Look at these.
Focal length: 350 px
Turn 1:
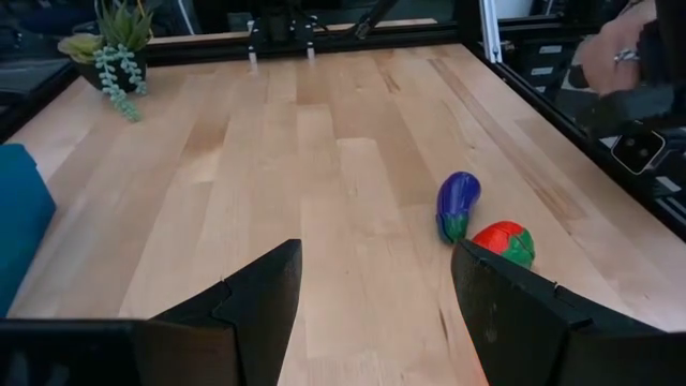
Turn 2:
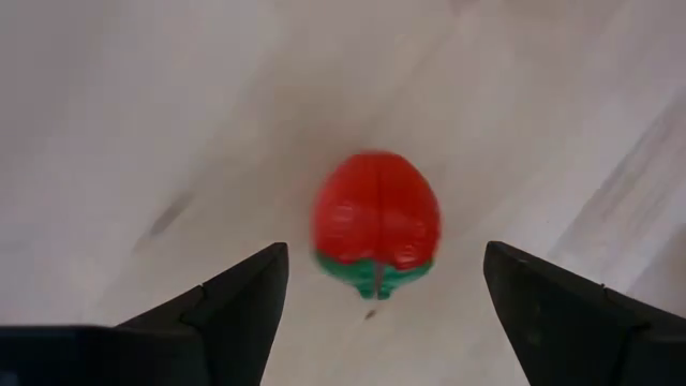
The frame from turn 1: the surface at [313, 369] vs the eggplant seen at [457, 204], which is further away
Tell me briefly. The eggplant seen at [457, 204] is further.
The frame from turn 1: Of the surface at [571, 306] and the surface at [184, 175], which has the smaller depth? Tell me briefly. The surface at [571, 306], I think.
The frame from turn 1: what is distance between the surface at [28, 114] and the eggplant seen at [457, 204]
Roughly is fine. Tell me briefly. They're about 601 mm apart.
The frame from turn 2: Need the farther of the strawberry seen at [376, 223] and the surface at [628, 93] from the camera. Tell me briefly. The surface at [628, 93], it's more distant.
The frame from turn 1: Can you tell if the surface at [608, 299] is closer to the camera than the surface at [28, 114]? yes
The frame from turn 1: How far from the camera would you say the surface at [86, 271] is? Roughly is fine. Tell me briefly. 289 mm from the camera.
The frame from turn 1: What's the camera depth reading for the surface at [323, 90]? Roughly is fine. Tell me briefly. Maybe 539 mm.
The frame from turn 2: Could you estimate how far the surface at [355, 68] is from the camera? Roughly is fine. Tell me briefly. Depth: 125 mm.
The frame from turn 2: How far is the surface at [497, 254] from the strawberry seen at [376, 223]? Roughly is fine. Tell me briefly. 34 mm or so.
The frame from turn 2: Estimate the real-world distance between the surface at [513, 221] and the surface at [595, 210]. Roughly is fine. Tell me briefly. Around 39 mm.
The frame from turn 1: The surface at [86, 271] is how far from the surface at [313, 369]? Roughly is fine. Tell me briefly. About 213 mm, straight-line.
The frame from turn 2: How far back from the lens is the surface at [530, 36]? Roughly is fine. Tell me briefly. The depth is 132 mm.
